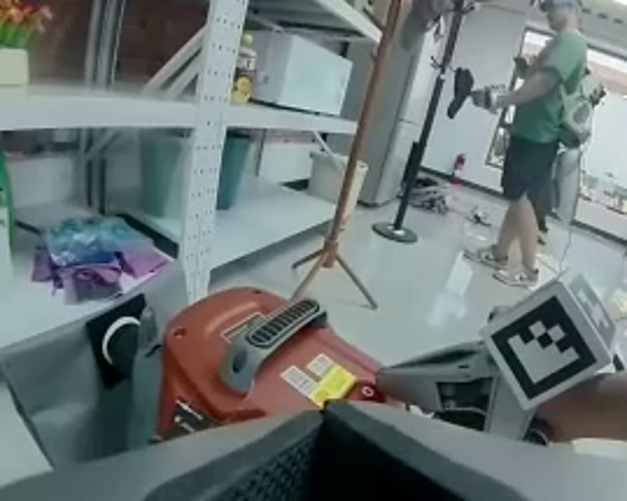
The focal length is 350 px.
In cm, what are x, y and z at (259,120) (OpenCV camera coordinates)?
(-15.8, -38.1, 98.2)

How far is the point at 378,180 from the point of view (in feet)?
8.033

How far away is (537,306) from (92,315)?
42.4 centimetres

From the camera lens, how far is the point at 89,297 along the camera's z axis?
70.7 centimetres

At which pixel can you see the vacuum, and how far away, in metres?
(238,348), 0.297 metres

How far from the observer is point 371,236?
2.028 m

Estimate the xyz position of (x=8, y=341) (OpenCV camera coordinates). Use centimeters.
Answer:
(-57.6, 17.4, 53.8)

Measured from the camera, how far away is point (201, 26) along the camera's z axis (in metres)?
1.333

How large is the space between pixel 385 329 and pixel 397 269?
0.550 m

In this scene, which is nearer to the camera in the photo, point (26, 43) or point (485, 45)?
point (26, 43)

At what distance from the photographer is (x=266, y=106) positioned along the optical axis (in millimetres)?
1193

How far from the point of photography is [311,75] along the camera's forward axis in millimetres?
1217

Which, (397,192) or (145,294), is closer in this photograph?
(145,294)

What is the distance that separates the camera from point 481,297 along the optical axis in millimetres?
1596

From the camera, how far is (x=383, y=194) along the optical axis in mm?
2597

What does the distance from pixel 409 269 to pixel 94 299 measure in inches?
54.95

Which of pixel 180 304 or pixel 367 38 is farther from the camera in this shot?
pixel 367 38

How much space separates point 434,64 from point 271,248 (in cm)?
140.2
